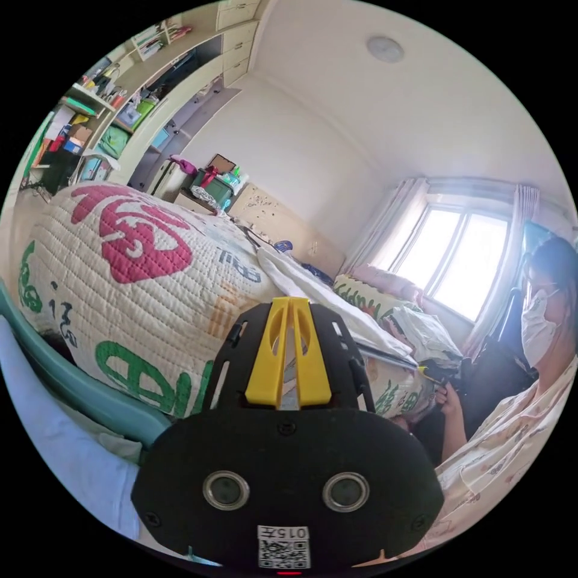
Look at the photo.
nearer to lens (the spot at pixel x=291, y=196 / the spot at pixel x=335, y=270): The spot at pixel x=291, y=196
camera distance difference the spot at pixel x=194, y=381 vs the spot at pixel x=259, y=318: 0.03 m
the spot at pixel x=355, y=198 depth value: 2.45 m
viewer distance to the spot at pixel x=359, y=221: 2.62 m
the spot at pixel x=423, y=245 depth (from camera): 1.88 m
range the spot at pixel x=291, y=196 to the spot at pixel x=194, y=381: 2.52 m
